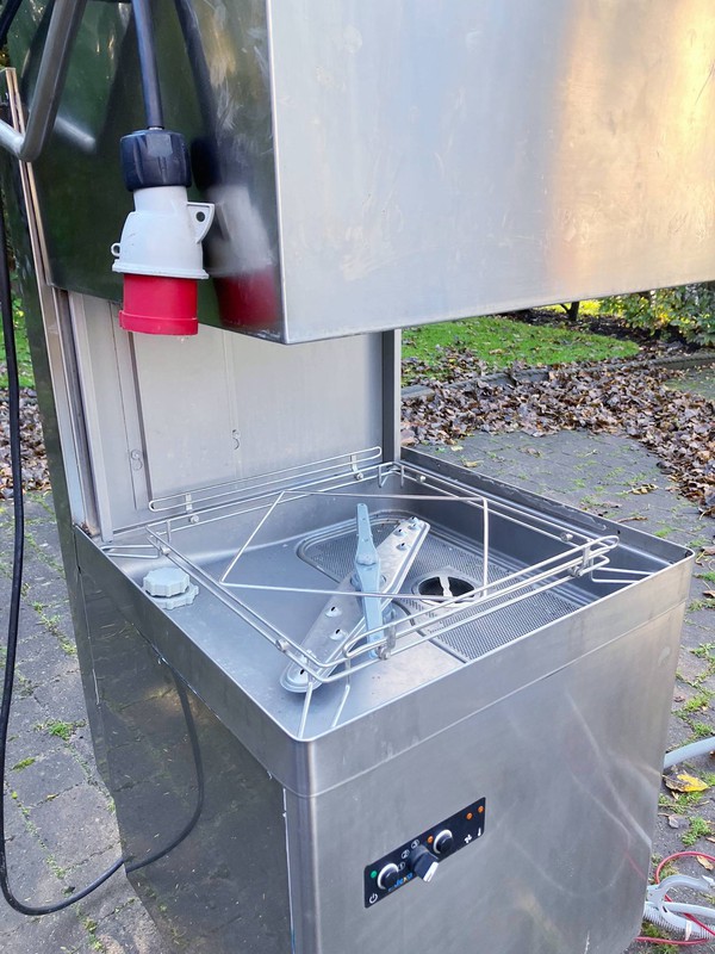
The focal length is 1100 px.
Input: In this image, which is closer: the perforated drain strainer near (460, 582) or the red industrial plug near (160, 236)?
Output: the red industrial plug
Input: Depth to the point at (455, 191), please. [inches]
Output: 39.5 in
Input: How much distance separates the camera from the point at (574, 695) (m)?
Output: 1.191 m
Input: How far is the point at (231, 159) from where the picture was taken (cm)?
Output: 94.4 cm
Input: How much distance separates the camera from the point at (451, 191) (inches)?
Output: 39.4 in
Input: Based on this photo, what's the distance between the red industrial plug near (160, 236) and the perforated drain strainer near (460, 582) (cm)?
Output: 61.1 cm
